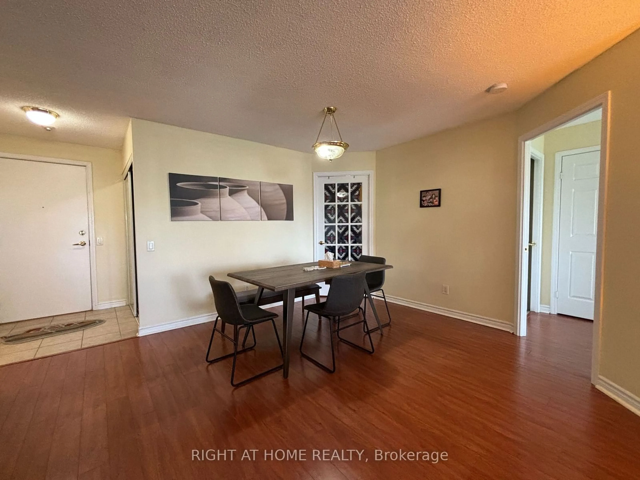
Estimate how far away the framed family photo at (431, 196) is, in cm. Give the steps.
Opposite edges: (419, 198), (441, 198)
True size: about 29.8 cm
Apparent size = 441 - 419 = 22 px
Focal length: about 270 px
Depth = focal length * true size / apparent size = 270 * 29.8 / 22 = 365.7 cm
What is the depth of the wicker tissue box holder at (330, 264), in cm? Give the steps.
Opposite edges: (318, 263), (341, 264)
True size: about 26.3 cm
Apparent size = sqrt((341 - 318)^2 + (264 - 263)^2) = 23 px
Depth = focal length * true size / apparent size = 270 * 26.3 / 23 = 308.7 cm
